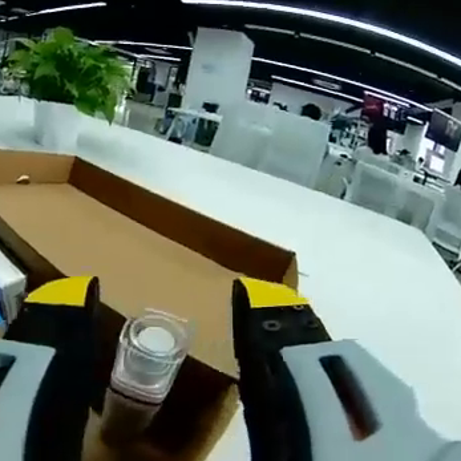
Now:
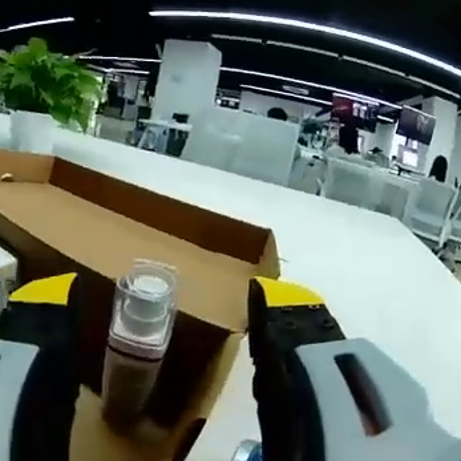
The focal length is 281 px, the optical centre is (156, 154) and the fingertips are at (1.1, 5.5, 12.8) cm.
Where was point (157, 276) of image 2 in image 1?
[165, 329]
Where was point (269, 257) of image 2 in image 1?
[290, 276]
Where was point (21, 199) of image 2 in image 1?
[36, 206]
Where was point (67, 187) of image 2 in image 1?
[87, 191]
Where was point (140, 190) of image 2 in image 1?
[164, 200]
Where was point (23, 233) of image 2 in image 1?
[31, 251]
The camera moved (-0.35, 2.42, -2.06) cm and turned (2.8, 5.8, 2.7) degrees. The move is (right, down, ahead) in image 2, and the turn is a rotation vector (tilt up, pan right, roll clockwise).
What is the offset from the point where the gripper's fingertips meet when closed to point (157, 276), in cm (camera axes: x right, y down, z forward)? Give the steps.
Match in image 1: (165, 329)
Lens distortion: too large to triangulate
Depth ≈ 10.8 cm
Right of the camera ≈ 0.0 cm
Down from the camera ≈ 5.1 cm
Offset = (right, down, depth) - fingertips = (0.0, 5.1, 10.8) - (1.1, 5.5, 12.8) = (-1.1, -0.4, -2.0) cm
Between the fingers? yes
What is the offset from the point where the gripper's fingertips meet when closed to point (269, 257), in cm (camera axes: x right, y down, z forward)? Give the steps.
Match in image 1: (290, 276)
Lens distortion: too large to triangulate
Depth ≈ 21.9 cm
Right of the camera ≈ 9.8 cm
Down from the camera ≈ 9.0 cm
Offset = (right, down, depth) - fingertips = (9.8, 9.0, 21.9) - (1.1, 5.5, 12.8) = (8.7, 3.5, 9.1) cm
Between the fingers? no
